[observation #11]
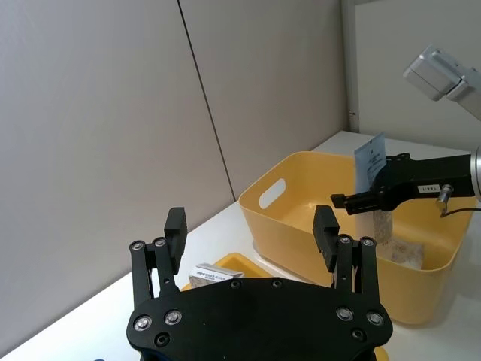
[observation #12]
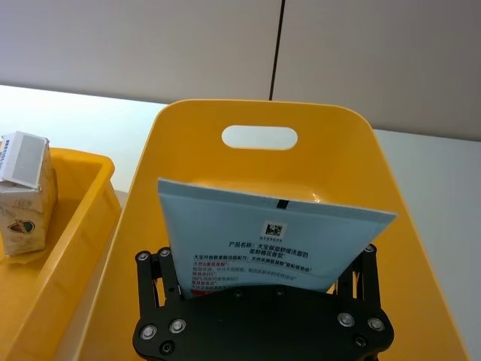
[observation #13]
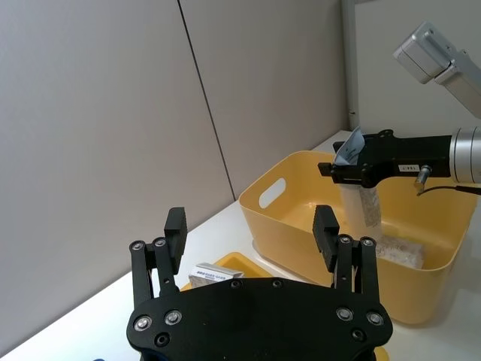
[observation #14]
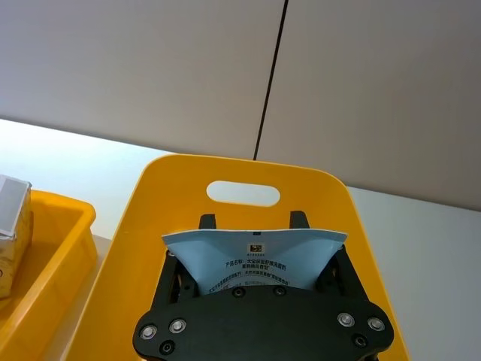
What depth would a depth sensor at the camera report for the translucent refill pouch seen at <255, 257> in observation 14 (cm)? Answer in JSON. {"answer_cm": 13.4}
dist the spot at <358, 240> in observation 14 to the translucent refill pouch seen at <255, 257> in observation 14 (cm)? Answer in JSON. {"answer_cm": 15.3}
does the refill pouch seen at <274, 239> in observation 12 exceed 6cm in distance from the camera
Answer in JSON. {"answer": true}
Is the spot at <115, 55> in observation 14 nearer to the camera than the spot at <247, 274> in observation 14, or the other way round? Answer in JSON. {"answer": "spot at <247, 274> in observation 14"}
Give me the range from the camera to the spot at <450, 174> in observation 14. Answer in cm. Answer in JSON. {"answer_cm": 44.2}
